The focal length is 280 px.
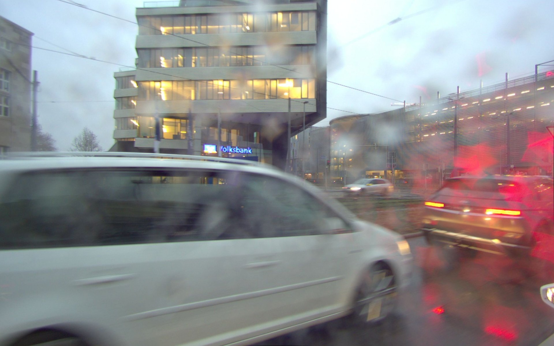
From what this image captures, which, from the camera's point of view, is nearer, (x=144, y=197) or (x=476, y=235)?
(x=144, y=197)

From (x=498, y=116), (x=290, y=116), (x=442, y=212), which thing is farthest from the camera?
(x=498, y=116)

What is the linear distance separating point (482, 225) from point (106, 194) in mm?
5668

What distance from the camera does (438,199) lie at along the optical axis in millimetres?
5432

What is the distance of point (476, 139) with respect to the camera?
7059cm

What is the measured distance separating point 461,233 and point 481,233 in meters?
0.30

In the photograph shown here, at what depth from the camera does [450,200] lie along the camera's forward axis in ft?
17.5

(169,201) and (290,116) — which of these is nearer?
(169,201)

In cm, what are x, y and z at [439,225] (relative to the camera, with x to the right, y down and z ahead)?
(309, 94, 548)

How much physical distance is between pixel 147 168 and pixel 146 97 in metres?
0.50

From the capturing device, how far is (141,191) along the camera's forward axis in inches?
79.0

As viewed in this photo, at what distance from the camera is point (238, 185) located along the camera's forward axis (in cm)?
230

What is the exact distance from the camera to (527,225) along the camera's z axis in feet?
15.2

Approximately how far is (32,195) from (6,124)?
3626cm

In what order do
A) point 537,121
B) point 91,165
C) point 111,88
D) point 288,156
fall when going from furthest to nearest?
point 288,156 → point 537,121 → point 111,88 → point 91,165

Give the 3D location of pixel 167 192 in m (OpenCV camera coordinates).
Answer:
(-0.80, 0.12, 2.04)

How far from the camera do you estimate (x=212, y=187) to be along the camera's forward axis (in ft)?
7.35

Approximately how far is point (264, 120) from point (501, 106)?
60973mm

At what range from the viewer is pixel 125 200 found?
1873mm

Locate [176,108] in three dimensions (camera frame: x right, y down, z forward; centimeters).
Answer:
(-1171, -726, 3239)

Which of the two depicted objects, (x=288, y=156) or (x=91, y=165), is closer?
(x=91, y=165)

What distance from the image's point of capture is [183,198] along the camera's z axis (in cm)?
213

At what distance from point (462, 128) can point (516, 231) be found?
270ft
